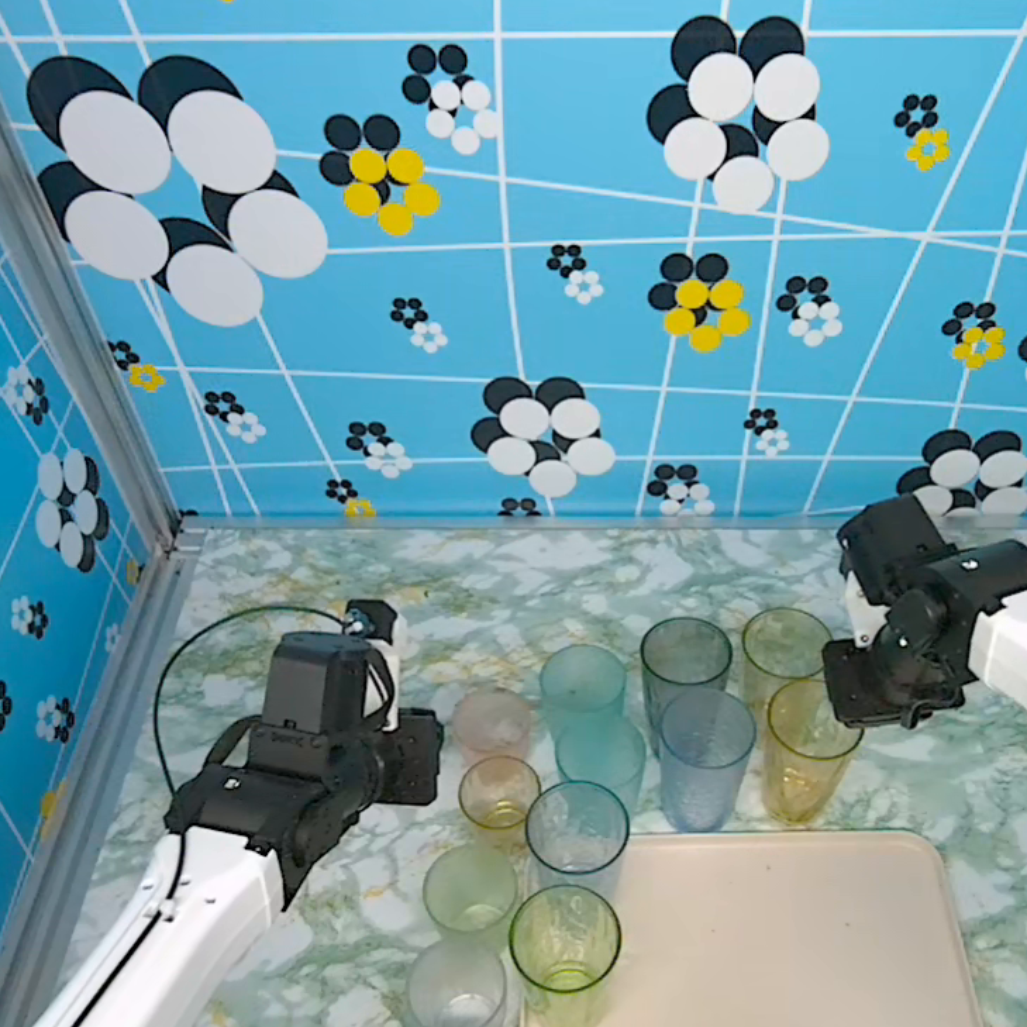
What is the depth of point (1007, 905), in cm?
93.0
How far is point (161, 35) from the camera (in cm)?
85.5
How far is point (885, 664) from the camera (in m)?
0.755
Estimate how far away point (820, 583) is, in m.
1.170
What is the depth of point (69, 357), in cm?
104.8
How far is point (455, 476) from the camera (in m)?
1.228
